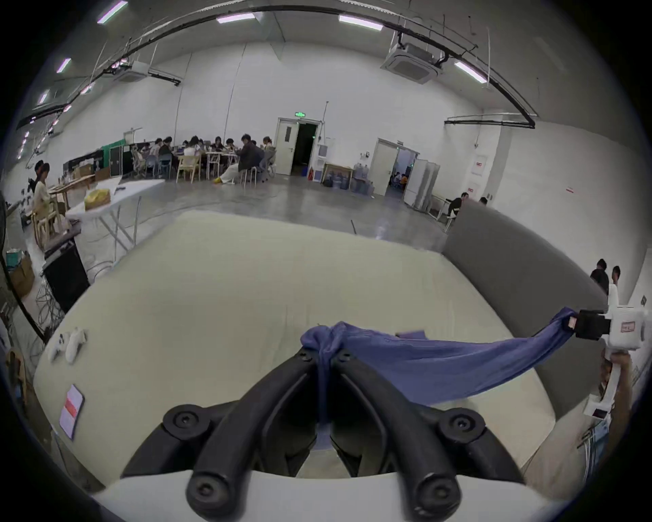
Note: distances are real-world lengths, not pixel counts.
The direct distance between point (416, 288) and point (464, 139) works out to 8.7 m.
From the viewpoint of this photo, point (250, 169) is 4.3 m away.
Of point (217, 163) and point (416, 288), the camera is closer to point (416, 288).
